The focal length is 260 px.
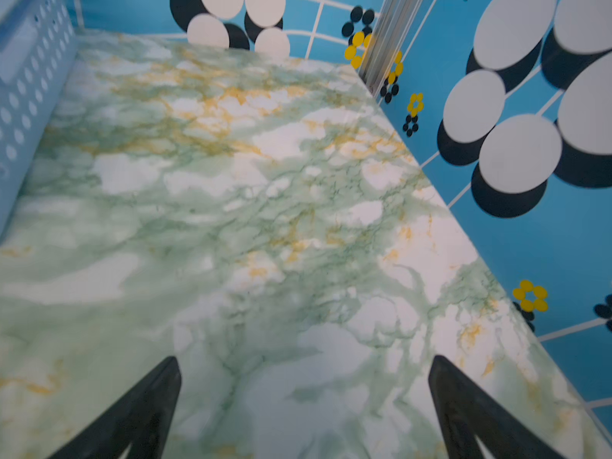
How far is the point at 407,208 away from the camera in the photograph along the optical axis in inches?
10.89

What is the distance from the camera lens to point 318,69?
15.64 inches

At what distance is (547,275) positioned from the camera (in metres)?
0.274

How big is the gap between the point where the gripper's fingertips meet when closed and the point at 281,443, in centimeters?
7.5

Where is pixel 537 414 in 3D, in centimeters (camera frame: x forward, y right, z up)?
(19.2, 16.7, -12.5)

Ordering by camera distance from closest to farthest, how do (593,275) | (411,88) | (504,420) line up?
(504,420) < (593,275) < (411,88)

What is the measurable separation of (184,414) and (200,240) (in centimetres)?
10.1

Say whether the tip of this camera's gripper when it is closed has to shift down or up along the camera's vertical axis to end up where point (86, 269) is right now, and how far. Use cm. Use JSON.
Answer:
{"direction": "up", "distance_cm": 2.5}

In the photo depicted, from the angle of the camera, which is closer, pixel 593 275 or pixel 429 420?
pixel 429 420

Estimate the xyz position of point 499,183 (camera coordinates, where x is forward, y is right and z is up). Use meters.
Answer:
(0.309, 0.228, 0.051)

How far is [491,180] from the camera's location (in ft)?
1.036

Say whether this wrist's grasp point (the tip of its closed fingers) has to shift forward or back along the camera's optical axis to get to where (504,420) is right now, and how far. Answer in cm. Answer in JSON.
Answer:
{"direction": "back", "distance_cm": 3.1}

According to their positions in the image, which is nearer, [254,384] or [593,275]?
[254,384]

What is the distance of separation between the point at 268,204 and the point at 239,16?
30.0 cm

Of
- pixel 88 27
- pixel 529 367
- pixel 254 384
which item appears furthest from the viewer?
pixel 88 27

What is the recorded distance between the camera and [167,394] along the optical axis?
96 millimetres

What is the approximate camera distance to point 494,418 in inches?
2.58

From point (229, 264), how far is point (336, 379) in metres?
0.102

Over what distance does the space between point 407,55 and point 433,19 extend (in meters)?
0.054

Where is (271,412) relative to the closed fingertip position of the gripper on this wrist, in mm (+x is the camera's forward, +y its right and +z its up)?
(50, -17, -48)

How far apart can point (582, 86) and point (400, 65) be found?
255mm

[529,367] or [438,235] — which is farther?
[438,235]

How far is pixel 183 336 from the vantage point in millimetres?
153

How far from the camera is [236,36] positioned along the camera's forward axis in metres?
0.372

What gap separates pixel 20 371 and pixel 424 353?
239 millimetres

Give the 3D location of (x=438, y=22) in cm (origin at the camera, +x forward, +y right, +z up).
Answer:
(36.1, 18.6, 27.3)

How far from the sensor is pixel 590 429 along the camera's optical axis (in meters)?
0.198
